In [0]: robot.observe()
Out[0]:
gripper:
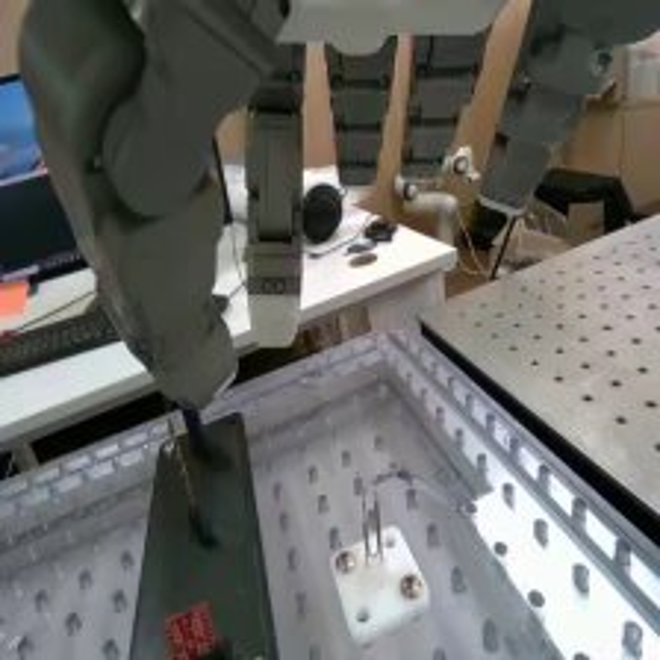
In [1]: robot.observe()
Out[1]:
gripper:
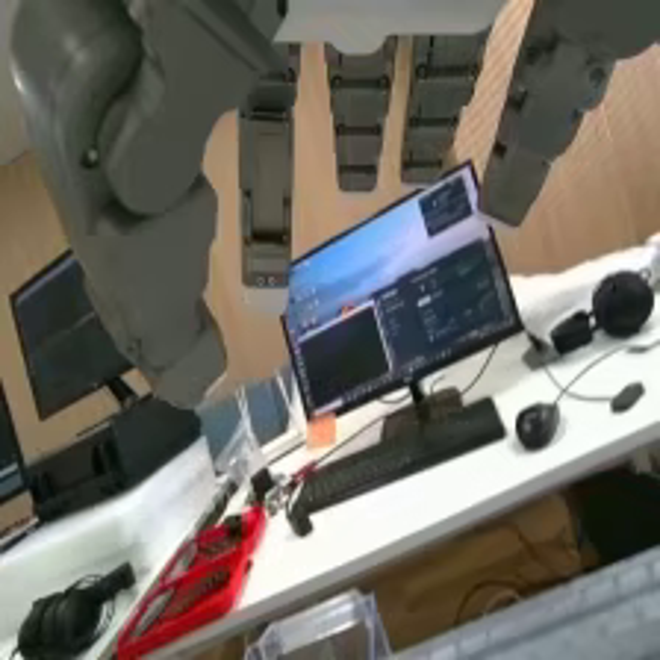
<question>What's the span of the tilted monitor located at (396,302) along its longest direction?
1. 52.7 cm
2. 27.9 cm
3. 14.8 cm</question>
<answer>1.</answer>
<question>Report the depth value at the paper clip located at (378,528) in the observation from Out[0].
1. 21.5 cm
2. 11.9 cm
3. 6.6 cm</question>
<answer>1.</answer>
